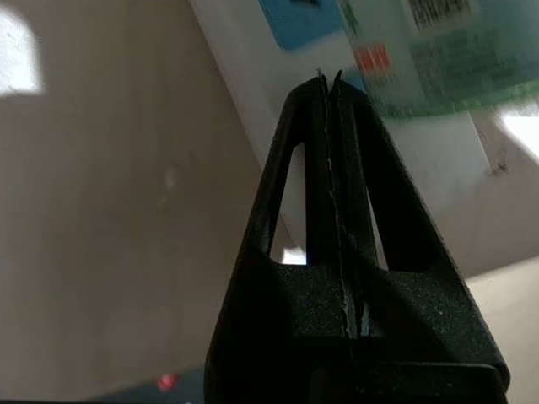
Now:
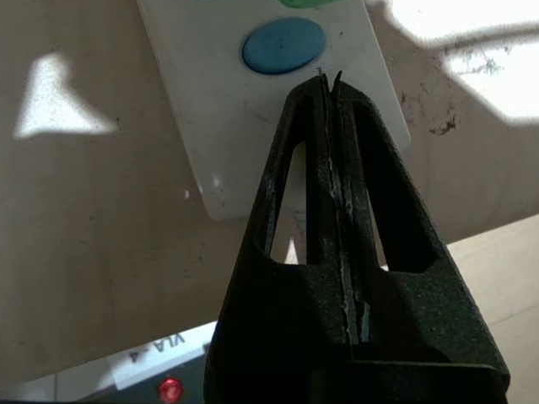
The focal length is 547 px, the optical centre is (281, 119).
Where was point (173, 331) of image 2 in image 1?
hidden
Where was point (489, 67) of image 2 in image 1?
out of view
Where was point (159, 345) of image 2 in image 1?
hidden
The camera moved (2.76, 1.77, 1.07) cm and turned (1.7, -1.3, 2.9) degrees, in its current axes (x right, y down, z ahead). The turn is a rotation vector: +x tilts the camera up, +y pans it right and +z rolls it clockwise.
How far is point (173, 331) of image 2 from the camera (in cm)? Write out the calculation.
Same point in image 1: hidden, so can't triangulate
Estimated depth: about 13.6 cm
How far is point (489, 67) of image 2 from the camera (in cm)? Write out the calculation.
Same point in image 1: out of view, so can't triangulate
Estimated depth: about 18.6 cm
